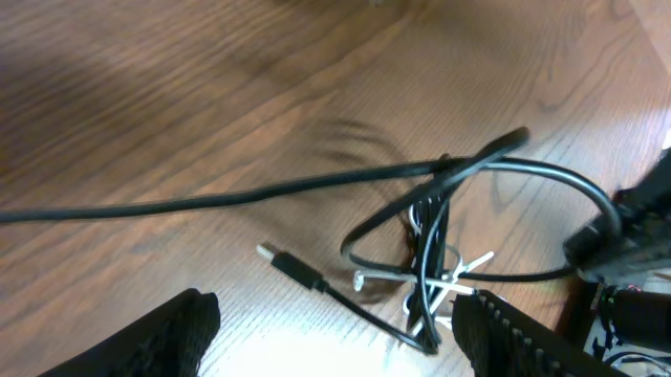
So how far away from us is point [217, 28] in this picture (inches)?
That's 11 inches.
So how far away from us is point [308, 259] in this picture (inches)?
That's 11 inches.
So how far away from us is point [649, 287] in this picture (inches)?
That's 16 inches.
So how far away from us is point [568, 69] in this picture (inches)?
That's 20 inches.
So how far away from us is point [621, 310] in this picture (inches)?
That's 15 inches.
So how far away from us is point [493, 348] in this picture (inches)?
That's 3 inches.
